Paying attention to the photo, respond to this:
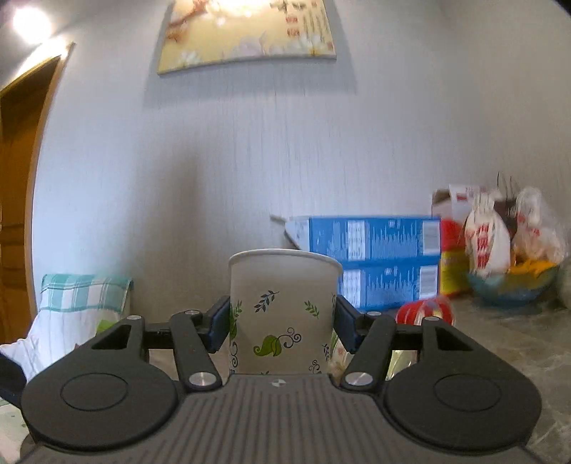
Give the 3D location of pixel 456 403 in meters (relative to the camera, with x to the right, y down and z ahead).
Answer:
(0.038, 0.036, 0.040)

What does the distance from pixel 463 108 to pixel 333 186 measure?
2.246ft

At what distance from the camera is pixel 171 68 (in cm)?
80.9

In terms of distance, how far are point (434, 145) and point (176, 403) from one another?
3.376 ft

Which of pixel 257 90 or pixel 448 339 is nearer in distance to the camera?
pixel 448 339

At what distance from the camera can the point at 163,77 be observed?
0.82 metres

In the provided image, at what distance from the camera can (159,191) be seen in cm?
81.3

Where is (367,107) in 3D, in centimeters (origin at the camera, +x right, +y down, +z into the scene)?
(29.2, -46.2, 82.0)

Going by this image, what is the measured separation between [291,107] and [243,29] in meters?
0.43

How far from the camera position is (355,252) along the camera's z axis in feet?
1.78

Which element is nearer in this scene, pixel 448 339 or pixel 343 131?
pixel 448 339

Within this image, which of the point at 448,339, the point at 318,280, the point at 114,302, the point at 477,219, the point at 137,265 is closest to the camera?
the point at 448,339

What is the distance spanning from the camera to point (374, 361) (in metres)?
0.06

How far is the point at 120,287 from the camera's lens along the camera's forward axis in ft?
2.36

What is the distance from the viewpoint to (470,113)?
806mm

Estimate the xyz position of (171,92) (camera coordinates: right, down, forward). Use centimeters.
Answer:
(-41.8, -54.9, 82.1)

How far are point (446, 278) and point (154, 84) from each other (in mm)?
1174

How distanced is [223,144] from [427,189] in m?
0.71

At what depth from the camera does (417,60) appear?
819 millimetres

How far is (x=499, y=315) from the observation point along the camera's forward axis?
36.5cm

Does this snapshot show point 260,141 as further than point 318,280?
Yes

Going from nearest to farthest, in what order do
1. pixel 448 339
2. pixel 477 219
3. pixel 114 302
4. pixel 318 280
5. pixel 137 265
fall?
1. pixel 448 339
2. pixel 318 280
3. pixel 477 219
4. pixel 114 302
5. pixel 137 265

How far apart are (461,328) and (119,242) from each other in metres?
0.99
